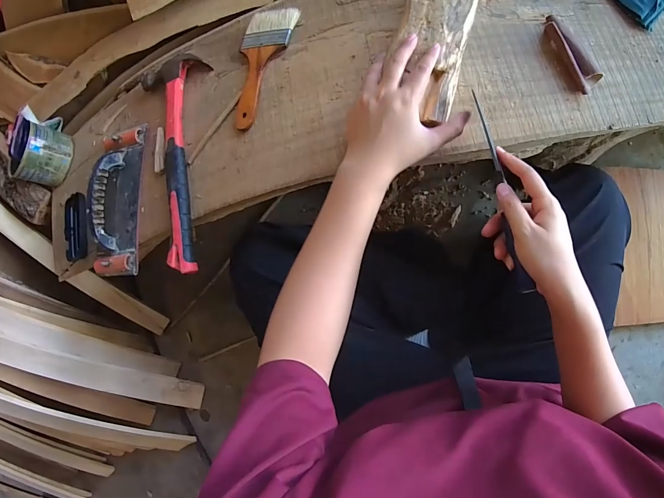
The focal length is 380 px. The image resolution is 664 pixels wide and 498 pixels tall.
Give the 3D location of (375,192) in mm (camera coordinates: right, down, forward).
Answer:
(42, -56, 367)

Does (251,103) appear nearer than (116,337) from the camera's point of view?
Yes

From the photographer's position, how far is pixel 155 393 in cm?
71.7

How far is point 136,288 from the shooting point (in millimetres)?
884

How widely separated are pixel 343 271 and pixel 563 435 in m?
0.253

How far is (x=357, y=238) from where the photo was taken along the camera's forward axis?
368 millimetres

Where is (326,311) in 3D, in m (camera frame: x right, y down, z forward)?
(-0.006, 0.060, 0.358)

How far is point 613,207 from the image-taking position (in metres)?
0.400

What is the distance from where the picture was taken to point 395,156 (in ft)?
1.186

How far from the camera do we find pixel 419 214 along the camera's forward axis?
2.345 feet

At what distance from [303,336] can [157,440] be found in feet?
2.498

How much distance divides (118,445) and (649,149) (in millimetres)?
1579

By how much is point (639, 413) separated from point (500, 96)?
40.0 cm

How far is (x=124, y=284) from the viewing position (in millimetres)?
892

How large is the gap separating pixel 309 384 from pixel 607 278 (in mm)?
397

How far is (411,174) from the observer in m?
0.728

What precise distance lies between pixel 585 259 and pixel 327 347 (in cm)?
33.3

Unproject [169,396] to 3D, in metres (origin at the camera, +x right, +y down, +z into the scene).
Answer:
(-0.378, 0.307, 0.735)

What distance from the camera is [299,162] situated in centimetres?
45.0
